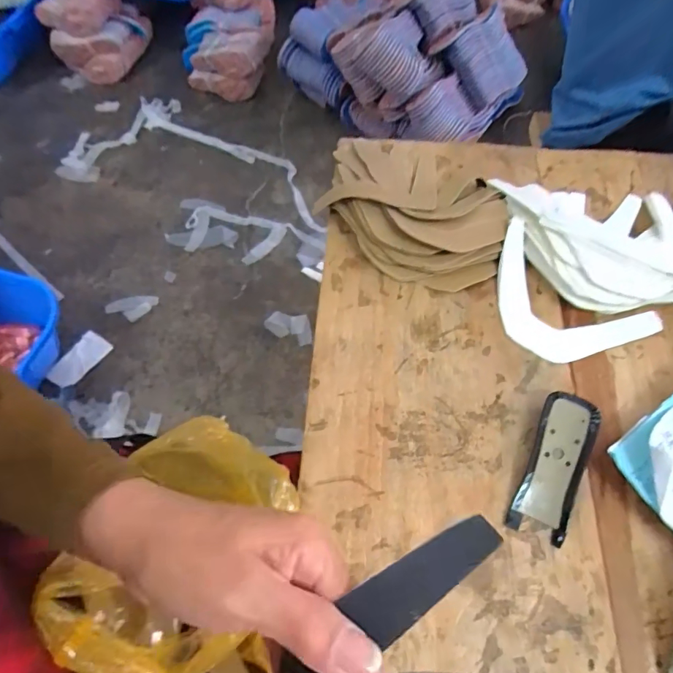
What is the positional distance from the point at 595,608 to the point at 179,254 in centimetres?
132.8

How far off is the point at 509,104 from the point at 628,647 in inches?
69.55

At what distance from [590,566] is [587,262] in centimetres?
26.9

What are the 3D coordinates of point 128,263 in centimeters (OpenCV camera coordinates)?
(-60.2, -20.7, 141.1)

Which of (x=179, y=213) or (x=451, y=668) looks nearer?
(x=451, y=668)

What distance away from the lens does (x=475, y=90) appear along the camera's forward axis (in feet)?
5.12

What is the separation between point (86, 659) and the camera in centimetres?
25.4

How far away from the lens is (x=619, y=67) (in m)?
0.71

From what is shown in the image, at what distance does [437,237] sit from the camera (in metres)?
0.43

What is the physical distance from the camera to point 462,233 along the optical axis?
440 millimetres

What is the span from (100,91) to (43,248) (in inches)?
27.09

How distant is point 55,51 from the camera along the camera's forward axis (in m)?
1.70

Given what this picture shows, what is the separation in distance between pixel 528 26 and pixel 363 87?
3.548 ft

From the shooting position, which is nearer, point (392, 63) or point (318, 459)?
point (318, 459)

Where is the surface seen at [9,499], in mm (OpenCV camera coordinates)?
(-157, 80, 231)

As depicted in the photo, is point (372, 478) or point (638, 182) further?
point (638, 182)

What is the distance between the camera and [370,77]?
4.865 feet

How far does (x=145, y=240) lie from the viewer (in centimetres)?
143.9

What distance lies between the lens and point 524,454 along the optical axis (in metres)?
0.36

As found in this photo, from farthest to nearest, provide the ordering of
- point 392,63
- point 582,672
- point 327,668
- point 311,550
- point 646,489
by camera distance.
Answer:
point 392,63 > point 646,489 > point 582,672 > point 311,550 > point 327,668

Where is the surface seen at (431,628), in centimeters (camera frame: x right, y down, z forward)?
(6.8, 20.7, 30.7)

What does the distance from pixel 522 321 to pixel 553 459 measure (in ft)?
0.45

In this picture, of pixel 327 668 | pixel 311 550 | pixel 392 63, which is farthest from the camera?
pixel 392 63
